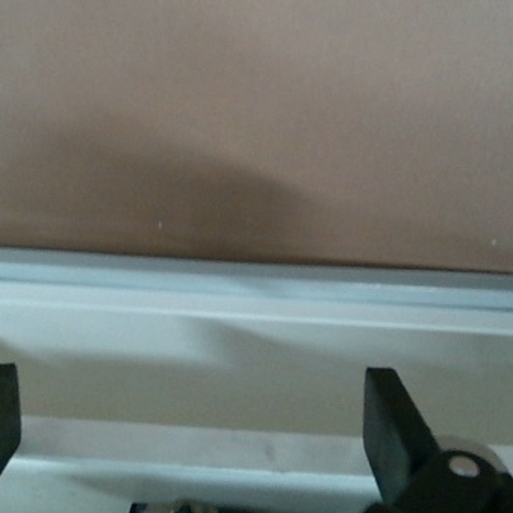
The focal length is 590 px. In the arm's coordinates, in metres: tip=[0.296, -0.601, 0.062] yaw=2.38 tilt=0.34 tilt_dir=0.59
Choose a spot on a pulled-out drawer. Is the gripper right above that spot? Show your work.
Pulled-out drawer: at (239, 332)
Going straight down, the gripper lands at: (191, 400)
Error right in the picture: about 0.011 m
Error up in the picture: about -0.010 m (measured in the arm's xy plane; from this camera angle, the point appears above the landing spot)
Picture right, in the arm's axes = (cos(yaw), sin(yaw)) = (cos(2.38), sin(2.38)) = (-0.724, 0.690)
Picture up, in the arm's axes = (-sin(yaw), cos(yaw)) = (-0.690, -0.724)
Move = error right * picture right + error up * picture up = 0.011 * (-0.724, 0.690) + (-0.010) * (-0.690, -0.724) = (-0.001, 0.015) m
Goal = tip + move = (0.296, -0.601) + (-0.001, 0.015) = (0.295, -0.586) m
Distance to move = sqrt((-0.001)^2 + 0.015^2) = 0.015 m
Lined up (within 0.02 m)? 0.015 < 0.02, so yes
